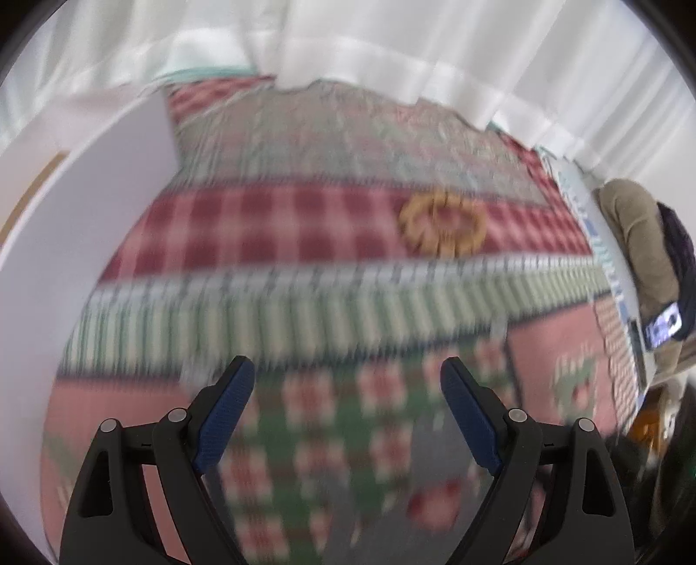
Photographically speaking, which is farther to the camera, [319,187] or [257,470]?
[319,187]

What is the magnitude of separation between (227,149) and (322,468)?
299mm

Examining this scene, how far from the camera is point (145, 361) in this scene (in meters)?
0.141

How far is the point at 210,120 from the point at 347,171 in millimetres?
191

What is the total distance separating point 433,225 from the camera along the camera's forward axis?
0.812ft

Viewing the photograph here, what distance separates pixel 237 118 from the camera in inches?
10.37

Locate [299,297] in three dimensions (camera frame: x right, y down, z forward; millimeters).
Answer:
(-32, 6, 188)

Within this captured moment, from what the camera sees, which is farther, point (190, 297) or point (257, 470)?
point (190, 297)

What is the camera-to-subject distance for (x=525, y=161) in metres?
0.401

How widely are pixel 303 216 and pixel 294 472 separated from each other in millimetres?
194

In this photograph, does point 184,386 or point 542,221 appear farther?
point 542,221

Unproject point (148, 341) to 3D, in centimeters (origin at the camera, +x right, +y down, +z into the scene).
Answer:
(-13.6, 3.7, 14.7)

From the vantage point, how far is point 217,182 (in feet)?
0.706

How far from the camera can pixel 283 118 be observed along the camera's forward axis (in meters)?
0.278

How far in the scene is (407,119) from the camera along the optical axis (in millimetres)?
339

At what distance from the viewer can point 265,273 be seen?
189 mm

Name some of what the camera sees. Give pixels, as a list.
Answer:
- bracelet [442,227]
- white box [87,208]

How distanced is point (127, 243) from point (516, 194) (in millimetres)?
481
